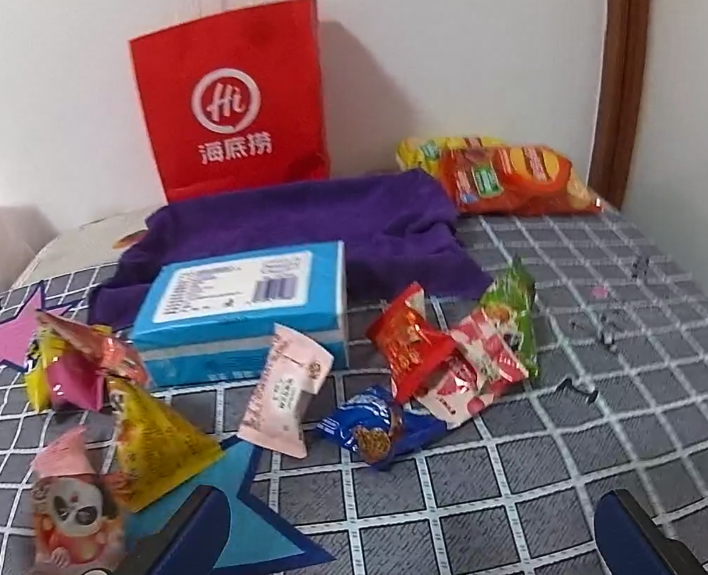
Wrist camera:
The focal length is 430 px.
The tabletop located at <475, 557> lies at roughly 180 mm from the camera.
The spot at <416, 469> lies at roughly 225 mm from the camera.
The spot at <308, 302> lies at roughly 281 mm from the camera.
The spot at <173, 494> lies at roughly 226 mm from the camera.
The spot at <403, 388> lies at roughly 273 mm from the camera.
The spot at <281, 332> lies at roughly 278 mm from the camera.
